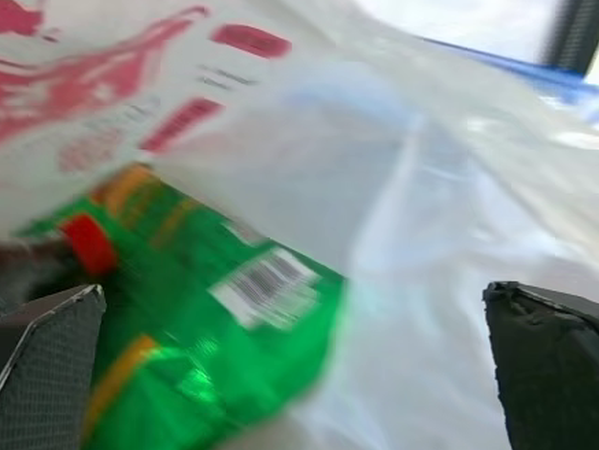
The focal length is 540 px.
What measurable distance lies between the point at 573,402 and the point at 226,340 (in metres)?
0.138

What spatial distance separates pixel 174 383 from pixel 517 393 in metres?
0.132

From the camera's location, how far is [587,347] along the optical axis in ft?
0.246

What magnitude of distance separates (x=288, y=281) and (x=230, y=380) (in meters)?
0.045

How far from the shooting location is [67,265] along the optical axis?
23.1cm

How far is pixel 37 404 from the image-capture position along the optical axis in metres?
0.068

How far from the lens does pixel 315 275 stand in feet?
0.704

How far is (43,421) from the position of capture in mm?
69

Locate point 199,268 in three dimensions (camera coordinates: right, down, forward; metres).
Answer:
(-0.041, 0.018, 0.220)

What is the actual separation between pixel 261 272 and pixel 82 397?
13.1 centimetres

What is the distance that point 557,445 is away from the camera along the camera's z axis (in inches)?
3.16

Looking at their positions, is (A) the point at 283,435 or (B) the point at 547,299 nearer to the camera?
(B) the point at 547,299

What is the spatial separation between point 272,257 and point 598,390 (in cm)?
15.5

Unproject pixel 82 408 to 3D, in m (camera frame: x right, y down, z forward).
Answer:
(-0.037, 0.031, 0.086)

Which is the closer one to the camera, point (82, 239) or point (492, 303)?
point (492, 303)

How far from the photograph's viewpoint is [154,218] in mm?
244

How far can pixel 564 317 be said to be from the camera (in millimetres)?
81

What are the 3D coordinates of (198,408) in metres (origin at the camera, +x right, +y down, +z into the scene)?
(-0.036, 0.066, 0.188)

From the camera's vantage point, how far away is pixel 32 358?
68mm

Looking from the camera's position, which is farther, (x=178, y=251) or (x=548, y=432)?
(x=178, y=251)

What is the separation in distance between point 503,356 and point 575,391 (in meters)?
0.020
